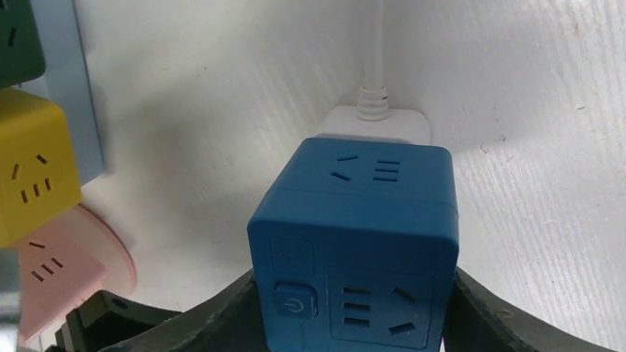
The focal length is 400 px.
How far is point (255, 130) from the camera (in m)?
0.207
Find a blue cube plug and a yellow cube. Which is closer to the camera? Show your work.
Blue cube plug: pixel (354, 223), depth ≈ 10.8 cm
Yellow cube: pixel (21, 183), depth ≈ 18.7 cm
Compare the depths: 10.8 < 18.7
Closer to the camera: blue cube plug
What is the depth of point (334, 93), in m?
0.185
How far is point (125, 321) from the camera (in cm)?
17.0
